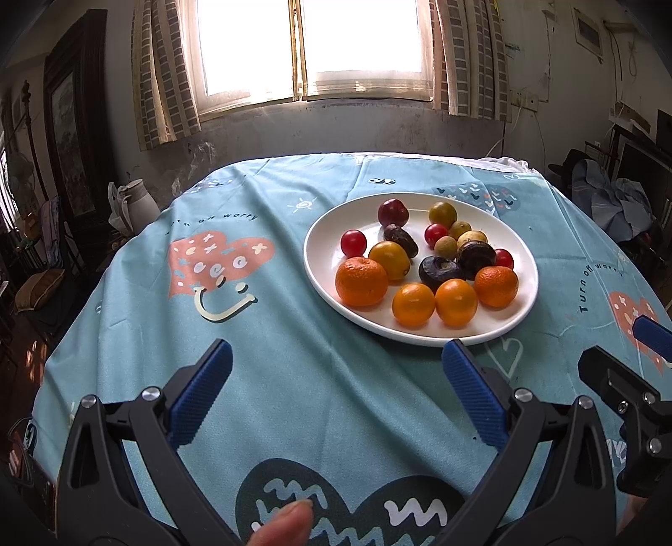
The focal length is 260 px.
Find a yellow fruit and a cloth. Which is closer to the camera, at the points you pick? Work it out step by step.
Yellow fruit: pixel (388, 253), depth ≈ 24.0 cm
Cloth: pixel (332, 412), depth ≈ 16.3 cm
Compare the depths: 16.3 < 24.0
Closer to the camera: cloth
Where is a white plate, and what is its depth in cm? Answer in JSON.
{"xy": [323, 256], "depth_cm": 27.7}
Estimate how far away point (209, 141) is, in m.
0.992
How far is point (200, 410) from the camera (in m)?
0.071
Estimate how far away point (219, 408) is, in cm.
16.1
